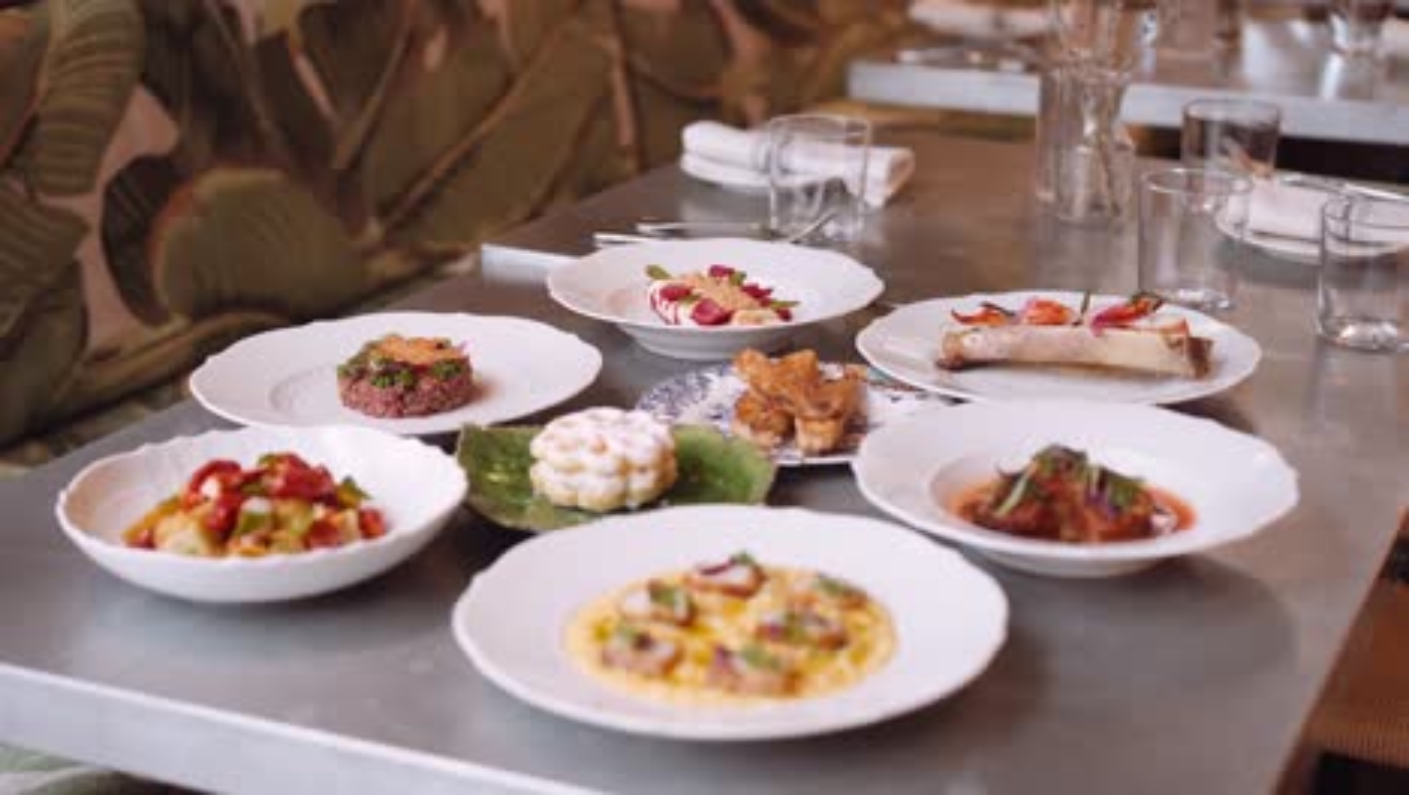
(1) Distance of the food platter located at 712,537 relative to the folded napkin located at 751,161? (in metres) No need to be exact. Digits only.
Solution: 0.8
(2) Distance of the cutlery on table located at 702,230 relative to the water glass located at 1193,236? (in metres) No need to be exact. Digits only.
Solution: 0.4
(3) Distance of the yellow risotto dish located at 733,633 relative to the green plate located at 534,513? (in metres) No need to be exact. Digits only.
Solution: 0.2
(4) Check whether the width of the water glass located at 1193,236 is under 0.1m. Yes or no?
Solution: Yes
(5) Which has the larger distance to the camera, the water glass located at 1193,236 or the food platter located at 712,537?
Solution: water glass
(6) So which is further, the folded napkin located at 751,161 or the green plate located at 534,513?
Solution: folded napkin
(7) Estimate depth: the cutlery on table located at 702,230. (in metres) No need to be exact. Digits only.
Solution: 2.2
